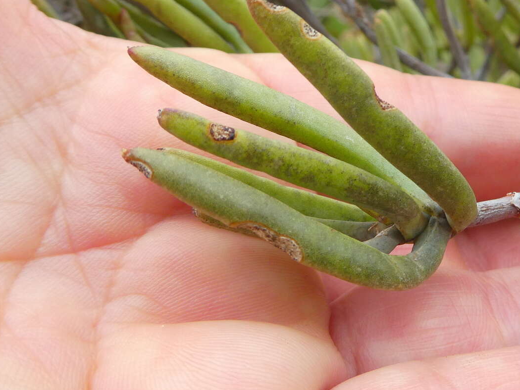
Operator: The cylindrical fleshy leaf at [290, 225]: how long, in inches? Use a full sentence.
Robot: Lengthwise, the cylindrical fleshy leaf at [290, 225] comes in at around 1.7 inches.
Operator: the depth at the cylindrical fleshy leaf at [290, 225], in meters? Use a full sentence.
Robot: The cylindrical fleshy leaf at [290, 225] appears at a camera distance of 0.114 meters.
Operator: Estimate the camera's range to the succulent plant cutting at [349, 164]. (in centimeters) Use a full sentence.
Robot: The depth of the succulent plant cutting at [349, 164] is 12.3 centimeters.
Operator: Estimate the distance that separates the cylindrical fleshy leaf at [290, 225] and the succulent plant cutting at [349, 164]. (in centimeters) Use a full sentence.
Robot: The Euclidean distance from the cylindrical fleshy leaf at [290, 225] to the succulent plant cutting at [349, 164] measures 1.4 centimeters.
